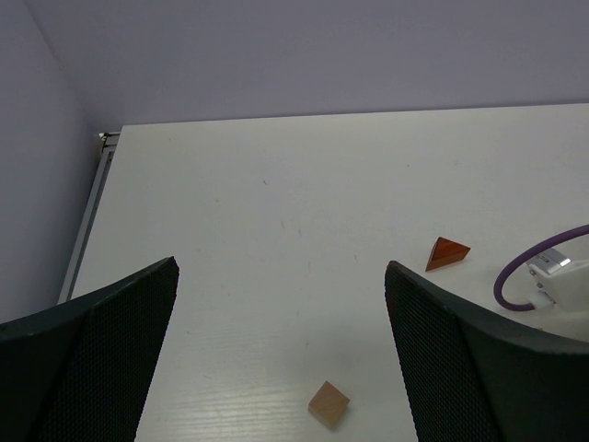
Where is the tan cube seen at <328, 404> vertically in the frame compared to the reddish-brown triangular block seen at <446, 252>, up or down? down
Quick one: is the tan cube seen at <328, 404> right or left of the gripper in the frame? right
With the gripper held still, would the reddish-brown triangular block seen at <446, 252> need to move right to line up with it? nope
